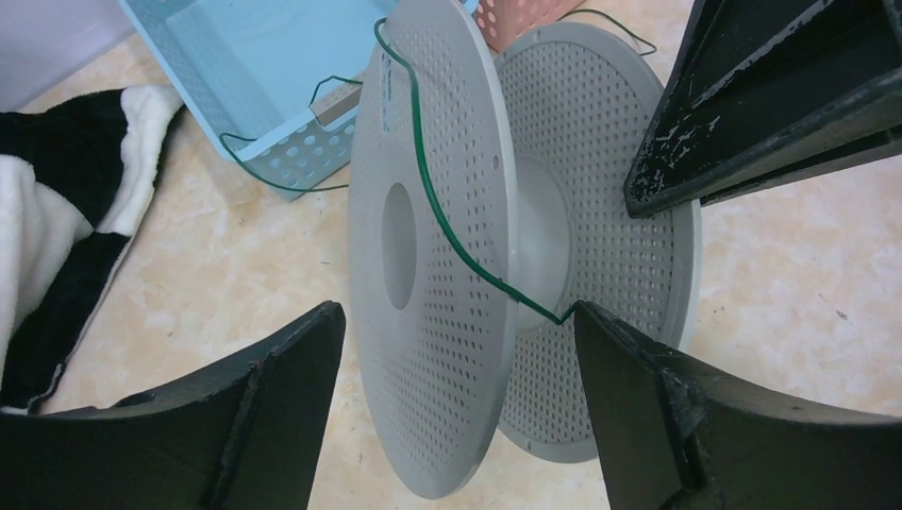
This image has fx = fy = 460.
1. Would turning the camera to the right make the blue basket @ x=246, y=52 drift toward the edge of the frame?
Yes
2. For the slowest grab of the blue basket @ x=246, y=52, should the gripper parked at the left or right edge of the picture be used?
Right
